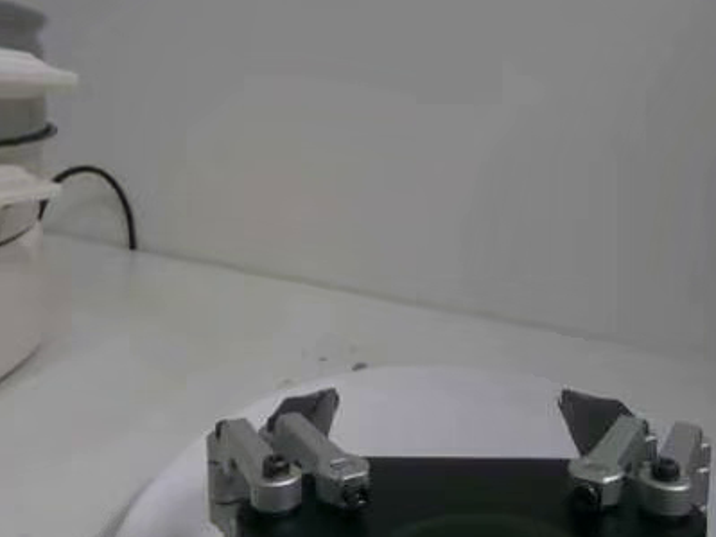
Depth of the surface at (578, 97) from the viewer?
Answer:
19.6 in.
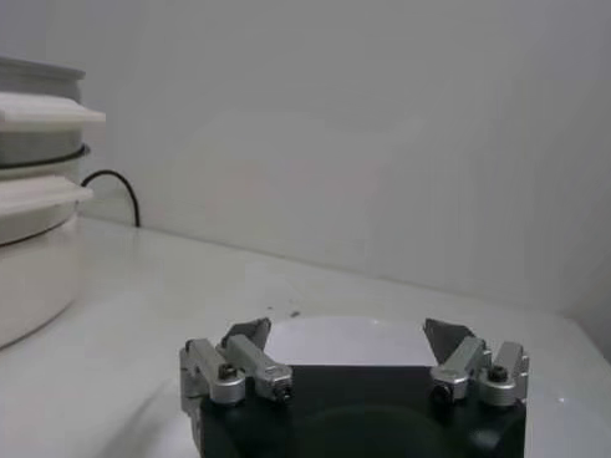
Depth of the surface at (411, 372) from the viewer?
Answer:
6.4 in.
